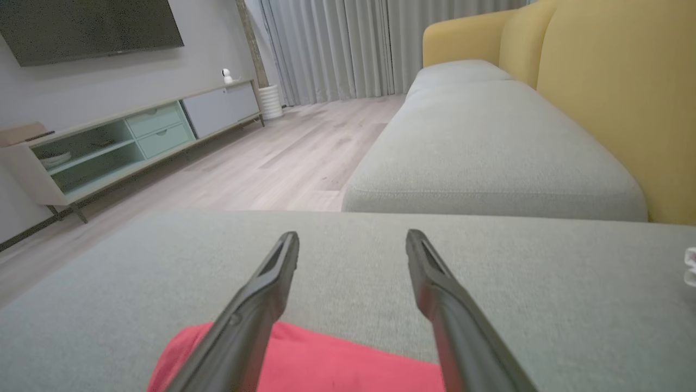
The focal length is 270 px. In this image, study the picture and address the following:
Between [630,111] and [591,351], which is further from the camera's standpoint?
[630,111]

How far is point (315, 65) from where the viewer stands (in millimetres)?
3544

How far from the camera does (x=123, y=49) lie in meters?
1.88

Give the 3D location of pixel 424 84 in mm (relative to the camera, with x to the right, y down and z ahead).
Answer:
(434, -759, 1521)

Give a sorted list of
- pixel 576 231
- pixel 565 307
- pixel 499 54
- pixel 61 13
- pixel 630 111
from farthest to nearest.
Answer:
1. pixel 499 54
2. pixel 61 13
3. pixel 630 111
4. pixel 576 231
5. pixel 565 307

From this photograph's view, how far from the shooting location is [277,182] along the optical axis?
5.110ft

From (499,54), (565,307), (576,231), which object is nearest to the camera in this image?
(565,307)

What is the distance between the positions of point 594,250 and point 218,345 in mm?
354

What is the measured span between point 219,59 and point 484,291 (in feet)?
11.24

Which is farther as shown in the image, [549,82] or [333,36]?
[333,36]

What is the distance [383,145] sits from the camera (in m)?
0.72

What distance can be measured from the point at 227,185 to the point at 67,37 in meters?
1.40

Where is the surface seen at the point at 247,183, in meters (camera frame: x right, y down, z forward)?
(-0.616, -0.205, 1.625)

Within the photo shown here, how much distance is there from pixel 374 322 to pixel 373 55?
3.68 metres

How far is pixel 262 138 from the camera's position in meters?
2.56

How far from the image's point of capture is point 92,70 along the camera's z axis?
1.77 meters

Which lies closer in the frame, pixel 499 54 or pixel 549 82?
pixel 549 82

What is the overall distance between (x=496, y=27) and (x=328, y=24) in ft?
6.64

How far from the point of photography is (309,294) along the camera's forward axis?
273mm

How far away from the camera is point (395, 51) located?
316.9cm

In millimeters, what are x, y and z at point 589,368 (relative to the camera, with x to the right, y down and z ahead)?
(165, 104, 175)

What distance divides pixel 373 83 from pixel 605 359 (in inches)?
146.89

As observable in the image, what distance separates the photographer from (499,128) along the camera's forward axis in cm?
64.1
